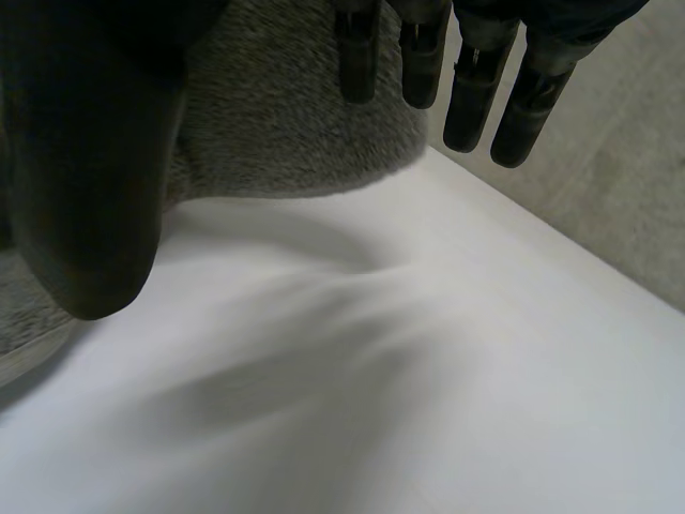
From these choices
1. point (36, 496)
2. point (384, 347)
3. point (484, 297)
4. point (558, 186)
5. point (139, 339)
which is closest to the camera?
point (36, 496)

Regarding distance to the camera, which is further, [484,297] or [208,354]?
[484,297]

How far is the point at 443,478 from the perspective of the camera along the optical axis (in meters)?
0.272

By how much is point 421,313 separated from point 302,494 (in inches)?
7.05

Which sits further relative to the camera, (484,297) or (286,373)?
(484,297)

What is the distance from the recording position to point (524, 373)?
1.150 feet

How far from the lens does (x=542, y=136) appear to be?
24.46 inches

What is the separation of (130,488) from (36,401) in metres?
0.076

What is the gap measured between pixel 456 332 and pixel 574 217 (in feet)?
1.183

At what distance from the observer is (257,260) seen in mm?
360

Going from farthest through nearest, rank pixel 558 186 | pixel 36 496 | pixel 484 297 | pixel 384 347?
1. pixel 558 186
2. pixel 484 297
3. pixel 384 347
4. pixel 36 496

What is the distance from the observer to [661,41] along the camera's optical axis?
20.35 inches

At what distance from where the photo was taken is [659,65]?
0.521 m

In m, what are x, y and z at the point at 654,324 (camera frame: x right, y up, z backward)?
(0.349, -0.079, -0.461)

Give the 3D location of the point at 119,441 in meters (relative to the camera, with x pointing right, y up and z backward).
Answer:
(-0.125, -0.107, -0.238)

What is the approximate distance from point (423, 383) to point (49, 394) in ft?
0.803

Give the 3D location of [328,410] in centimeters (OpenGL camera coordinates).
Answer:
(-0.7, -10.6, -28.3)

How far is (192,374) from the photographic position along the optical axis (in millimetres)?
276

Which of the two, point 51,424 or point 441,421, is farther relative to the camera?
point 441,421

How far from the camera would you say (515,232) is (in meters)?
0.527

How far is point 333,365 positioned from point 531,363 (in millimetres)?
178

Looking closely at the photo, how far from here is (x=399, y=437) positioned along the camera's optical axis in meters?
0.284

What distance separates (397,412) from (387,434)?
18mm
